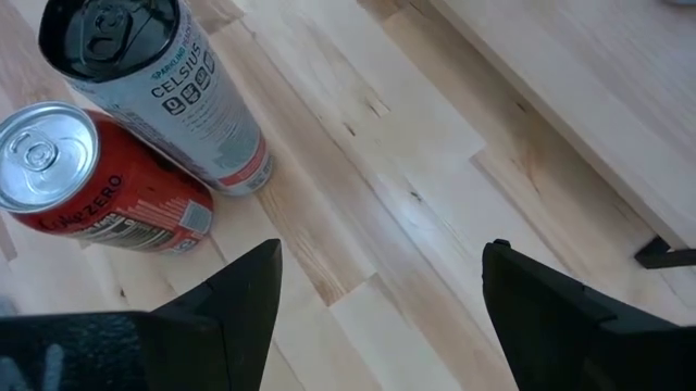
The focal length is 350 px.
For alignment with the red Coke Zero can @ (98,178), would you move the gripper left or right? Left
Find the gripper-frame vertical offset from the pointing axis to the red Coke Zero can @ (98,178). 0.9 centimeters up
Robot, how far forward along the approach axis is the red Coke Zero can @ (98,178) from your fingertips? 5.7 centimeters
